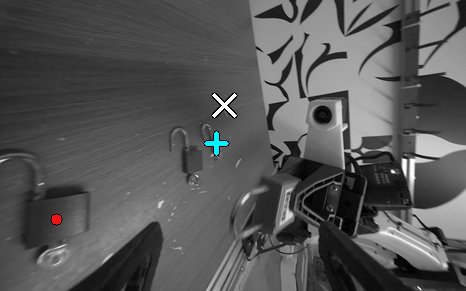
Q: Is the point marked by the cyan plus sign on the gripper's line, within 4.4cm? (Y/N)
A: N
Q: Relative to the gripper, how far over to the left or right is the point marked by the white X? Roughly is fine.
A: Looks like 3cm to the left.
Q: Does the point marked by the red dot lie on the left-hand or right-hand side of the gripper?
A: Hmm, left.
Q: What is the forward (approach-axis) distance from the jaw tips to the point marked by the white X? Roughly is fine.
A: About 33cm along the axis.
